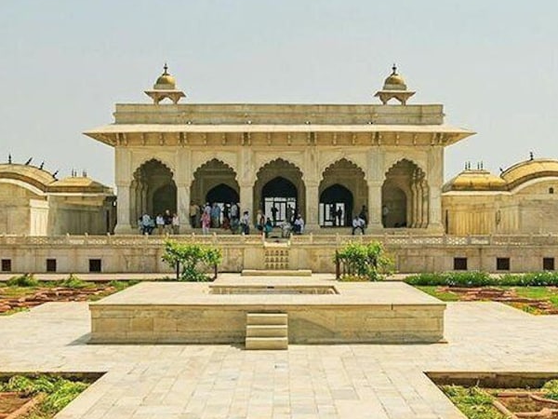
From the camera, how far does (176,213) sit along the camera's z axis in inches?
1222

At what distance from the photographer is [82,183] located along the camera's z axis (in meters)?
33.7

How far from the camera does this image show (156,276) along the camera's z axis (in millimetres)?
20629

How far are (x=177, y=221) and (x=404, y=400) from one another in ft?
66.3

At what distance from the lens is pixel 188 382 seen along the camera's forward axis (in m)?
7.50

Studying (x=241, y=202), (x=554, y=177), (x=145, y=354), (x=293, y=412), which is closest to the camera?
(x=293, y=412)

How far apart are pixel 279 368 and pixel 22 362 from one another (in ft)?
8.46

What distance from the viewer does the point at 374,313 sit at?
992 centimetres

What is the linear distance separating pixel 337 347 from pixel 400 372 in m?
1.58

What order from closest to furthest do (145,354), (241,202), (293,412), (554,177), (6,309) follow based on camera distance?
(293,412) < (145,354) < (6,309) < (241,202) < (554,177)

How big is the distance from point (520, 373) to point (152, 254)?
1548cm

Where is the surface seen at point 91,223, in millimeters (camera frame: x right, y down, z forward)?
(-6916, 497, 31448)

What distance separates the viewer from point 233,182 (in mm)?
30486

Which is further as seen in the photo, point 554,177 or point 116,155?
point 554,177

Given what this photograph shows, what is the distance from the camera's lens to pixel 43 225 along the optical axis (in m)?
26.1

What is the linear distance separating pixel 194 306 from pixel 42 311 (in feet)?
14.7

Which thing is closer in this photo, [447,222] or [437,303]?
[437,303]

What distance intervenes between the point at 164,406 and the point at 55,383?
1576 millimetres

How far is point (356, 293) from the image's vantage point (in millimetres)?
11332

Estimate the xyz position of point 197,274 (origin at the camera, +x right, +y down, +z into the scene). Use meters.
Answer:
(-1.76, 1.40, 18.48)

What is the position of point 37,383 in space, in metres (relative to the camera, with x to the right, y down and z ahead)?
(-2.14, 1.54, 7.55)

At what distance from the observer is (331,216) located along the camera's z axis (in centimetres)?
3208

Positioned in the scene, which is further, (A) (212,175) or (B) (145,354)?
(A) (212,175)
